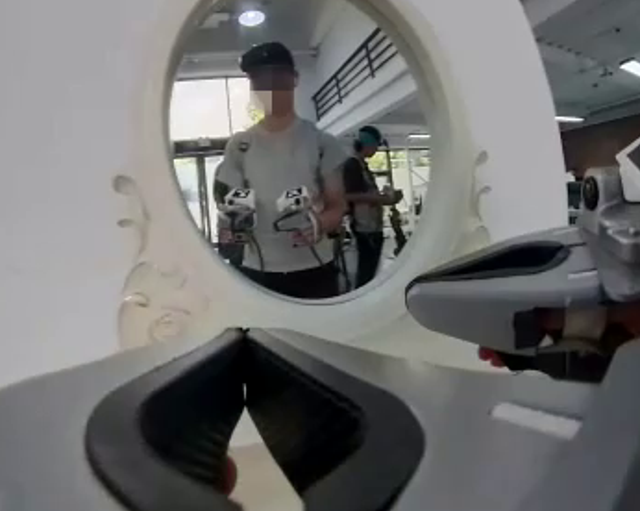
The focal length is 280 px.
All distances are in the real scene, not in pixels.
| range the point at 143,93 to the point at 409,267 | 48 centimetres. |
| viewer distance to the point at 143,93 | 28 centimetres. |
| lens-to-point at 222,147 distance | 37 centimetres. |
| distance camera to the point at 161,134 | 30 centimetres. |
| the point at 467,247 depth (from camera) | 49 centimetres. |
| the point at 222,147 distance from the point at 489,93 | 52 centimetres. |
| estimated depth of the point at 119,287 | 33 centimetres. |
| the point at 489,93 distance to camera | 48 centimetres. |
